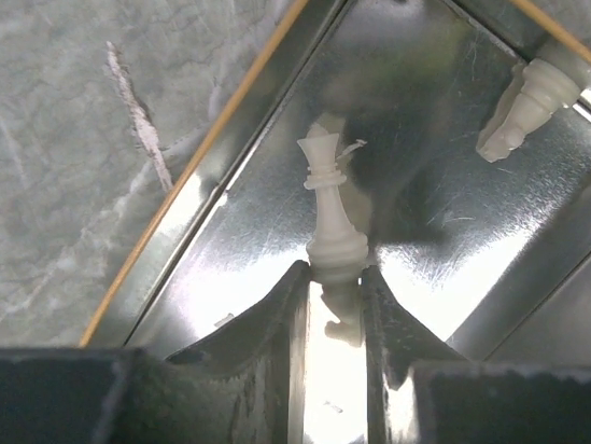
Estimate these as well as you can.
**Question:** Which of the two, the point at 131,261 or the point at 552,0, is further from the camera?
**Answer:** the point at 131,261

**Question:** Which of the two, the point at 421,440 or the point at 125,154, is further from the camera?
**Answer:** the point at 125,154

**Question:** Give me the depth of the point at 96,51. Round it.
**Answer:** about 0.17 m

**Question:** distance from the point at 298,172 to the point at 131,261? Round it.
**Answer:** about 0.07 m

